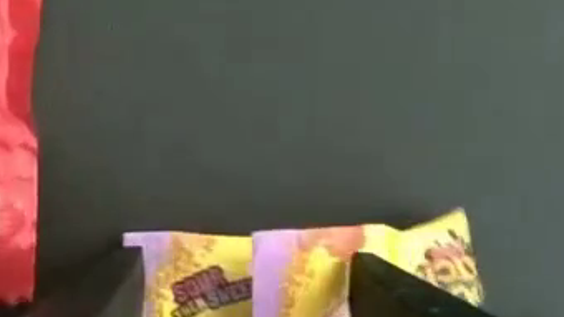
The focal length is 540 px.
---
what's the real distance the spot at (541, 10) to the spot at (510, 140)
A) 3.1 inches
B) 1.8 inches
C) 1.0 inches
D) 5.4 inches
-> B
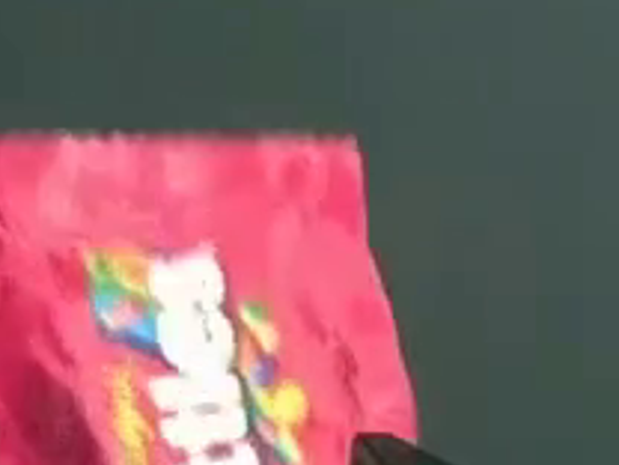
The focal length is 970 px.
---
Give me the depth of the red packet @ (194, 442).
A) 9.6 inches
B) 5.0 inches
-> B
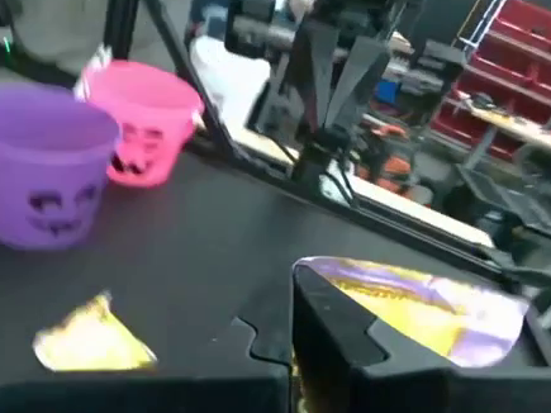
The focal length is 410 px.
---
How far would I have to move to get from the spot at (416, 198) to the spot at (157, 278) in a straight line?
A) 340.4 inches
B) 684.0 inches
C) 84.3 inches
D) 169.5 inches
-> C
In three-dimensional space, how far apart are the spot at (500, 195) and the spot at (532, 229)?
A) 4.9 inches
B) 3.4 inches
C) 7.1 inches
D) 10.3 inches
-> D
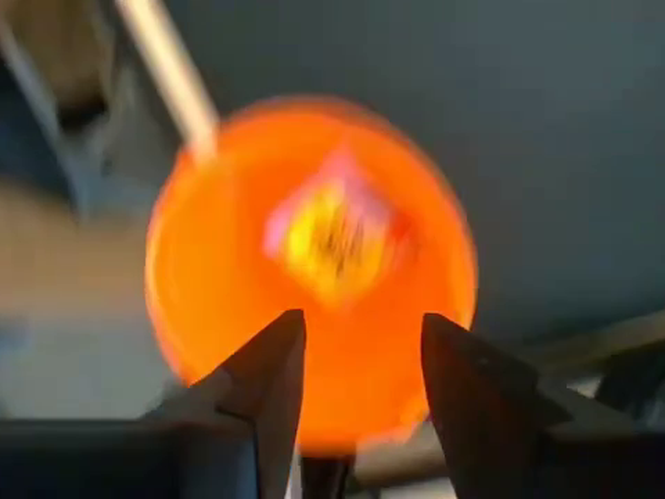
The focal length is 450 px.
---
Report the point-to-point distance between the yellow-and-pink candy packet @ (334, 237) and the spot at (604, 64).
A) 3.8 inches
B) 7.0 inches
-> B
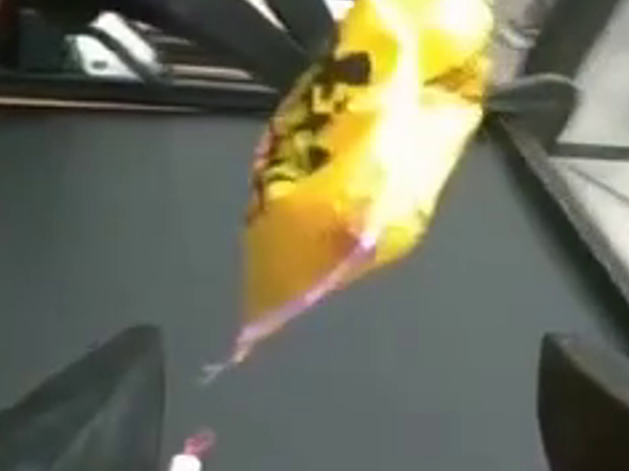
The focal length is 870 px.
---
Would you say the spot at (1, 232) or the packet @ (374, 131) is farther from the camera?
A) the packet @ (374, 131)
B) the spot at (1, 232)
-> B
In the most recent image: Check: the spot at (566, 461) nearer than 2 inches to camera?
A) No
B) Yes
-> A
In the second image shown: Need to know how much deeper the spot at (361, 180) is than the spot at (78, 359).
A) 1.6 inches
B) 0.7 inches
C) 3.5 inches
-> A
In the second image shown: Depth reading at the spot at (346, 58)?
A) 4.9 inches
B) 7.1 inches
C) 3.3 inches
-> B
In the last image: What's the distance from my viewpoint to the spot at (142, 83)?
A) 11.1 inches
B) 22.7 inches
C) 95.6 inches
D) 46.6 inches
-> B
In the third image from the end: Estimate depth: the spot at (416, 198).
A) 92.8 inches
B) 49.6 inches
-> A
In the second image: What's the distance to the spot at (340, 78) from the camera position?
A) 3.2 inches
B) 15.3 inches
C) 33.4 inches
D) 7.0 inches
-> D
